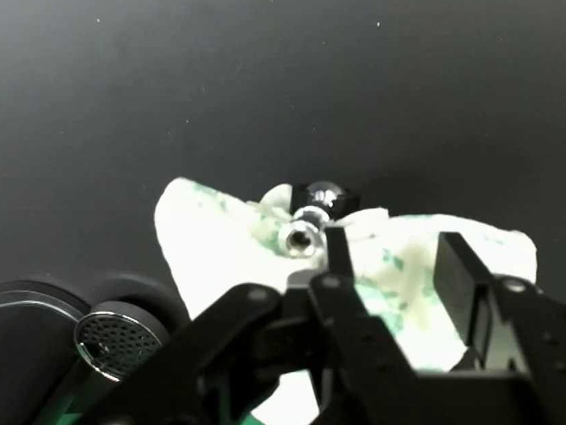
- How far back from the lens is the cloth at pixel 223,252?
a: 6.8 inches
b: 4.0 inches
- a
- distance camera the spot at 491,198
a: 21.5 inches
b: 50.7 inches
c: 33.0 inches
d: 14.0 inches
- d
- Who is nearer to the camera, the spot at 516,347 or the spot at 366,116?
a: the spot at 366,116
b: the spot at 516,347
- b
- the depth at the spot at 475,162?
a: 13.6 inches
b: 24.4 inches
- a
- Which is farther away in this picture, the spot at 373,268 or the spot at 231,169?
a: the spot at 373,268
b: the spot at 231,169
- b
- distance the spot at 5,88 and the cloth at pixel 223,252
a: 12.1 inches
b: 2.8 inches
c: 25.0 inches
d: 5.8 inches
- a
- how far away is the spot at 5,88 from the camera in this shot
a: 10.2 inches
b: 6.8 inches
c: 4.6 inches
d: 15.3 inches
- d
